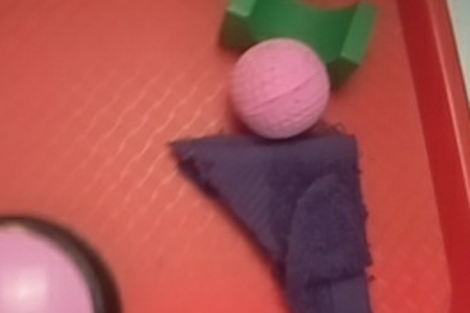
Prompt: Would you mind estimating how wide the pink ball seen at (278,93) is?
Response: 4 centimetres

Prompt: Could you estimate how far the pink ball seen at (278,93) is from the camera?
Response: 24 centimetres

